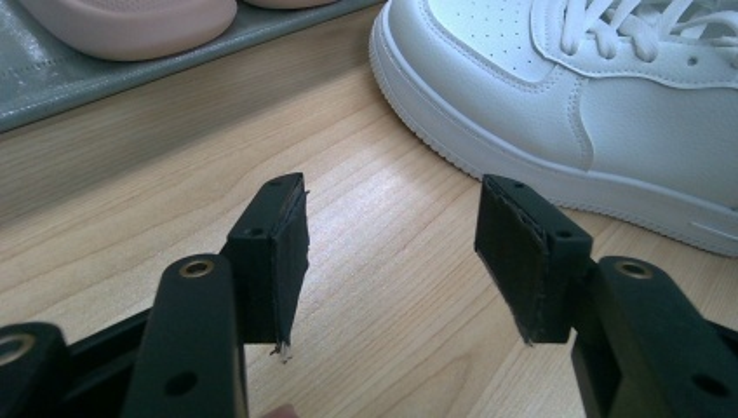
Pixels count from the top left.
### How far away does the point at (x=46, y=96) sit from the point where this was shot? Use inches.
6.6 in

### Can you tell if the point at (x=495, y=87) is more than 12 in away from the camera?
No

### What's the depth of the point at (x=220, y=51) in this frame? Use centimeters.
20.5 cm

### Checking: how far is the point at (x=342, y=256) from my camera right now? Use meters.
0.172 m

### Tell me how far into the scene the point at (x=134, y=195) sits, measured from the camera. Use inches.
6.4 in

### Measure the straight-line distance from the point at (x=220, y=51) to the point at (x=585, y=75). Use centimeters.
18.7 cm

